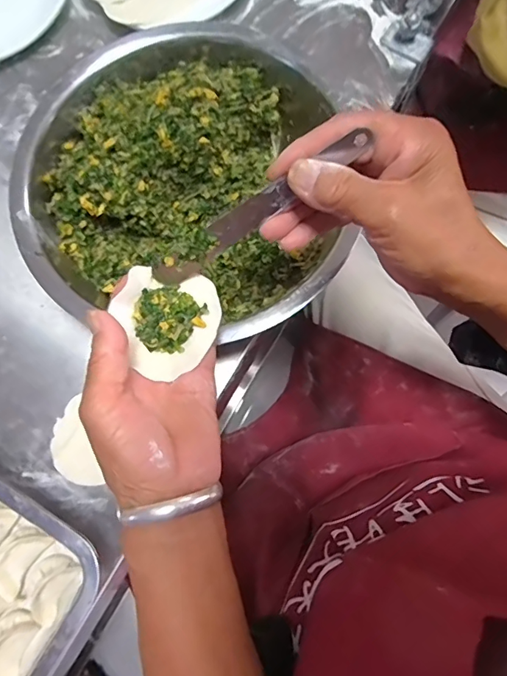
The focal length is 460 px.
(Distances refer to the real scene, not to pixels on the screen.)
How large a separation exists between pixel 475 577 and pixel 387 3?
0.571 meters

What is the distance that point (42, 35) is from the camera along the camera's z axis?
0.522m

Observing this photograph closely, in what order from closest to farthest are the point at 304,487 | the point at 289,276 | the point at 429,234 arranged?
the point at 429,234
the point at 289,276
the point at 304,487

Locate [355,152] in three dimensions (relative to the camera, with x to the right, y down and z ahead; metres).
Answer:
(0.054, -0.098, 0.247)

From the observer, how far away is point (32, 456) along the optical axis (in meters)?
0.417

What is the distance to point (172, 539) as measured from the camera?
9.61 inches

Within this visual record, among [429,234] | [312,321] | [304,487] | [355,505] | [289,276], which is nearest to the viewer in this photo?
[429,234]

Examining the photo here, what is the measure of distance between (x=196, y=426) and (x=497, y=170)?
0.485 m

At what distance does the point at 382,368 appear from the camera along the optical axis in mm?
499

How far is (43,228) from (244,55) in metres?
0.238

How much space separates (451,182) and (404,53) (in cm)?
34.5

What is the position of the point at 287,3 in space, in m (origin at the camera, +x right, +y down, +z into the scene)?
(0.038, -0.371, 0.520)

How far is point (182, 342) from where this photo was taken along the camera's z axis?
1.011ft

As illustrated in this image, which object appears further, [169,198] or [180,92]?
[169,198]

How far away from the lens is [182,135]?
37.8cm

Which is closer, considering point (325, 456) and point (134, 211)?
point (134, 211)

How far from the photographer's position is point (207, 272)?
0.408m

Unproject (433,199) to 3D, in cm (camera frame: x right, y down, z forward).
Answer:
(9.0, -6.9, 23.2)

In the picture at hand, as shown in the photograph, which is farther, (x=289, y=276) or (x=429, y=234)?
(x=289, y=276)

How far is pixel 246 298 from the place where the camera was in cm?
41.9

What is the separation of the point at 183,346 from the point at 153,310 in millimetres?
31

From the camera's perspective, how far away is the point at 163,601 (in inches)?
9.40

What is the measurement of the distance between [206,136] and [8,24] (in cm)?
33.3
